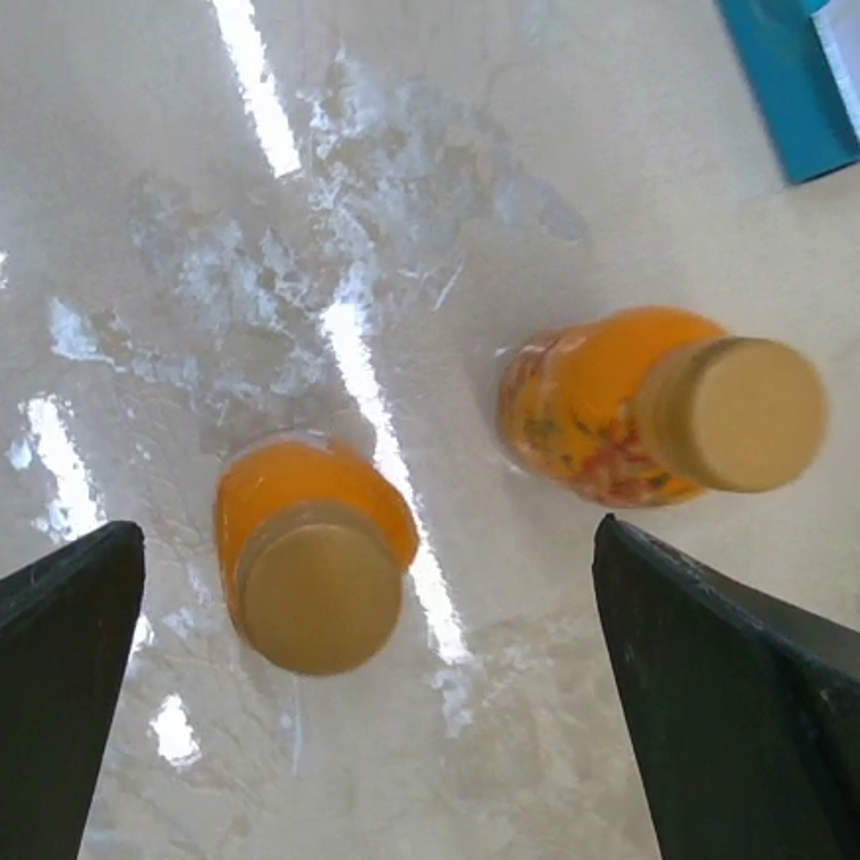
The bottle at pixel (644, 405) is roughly 59 mm across.
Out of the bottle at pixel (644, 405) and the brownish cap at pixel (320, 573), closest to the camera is the brownish cap.
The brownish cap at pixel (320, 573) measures 38 mm across.
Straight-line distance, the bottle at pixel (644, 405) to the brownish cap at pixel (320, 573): 100 mm.
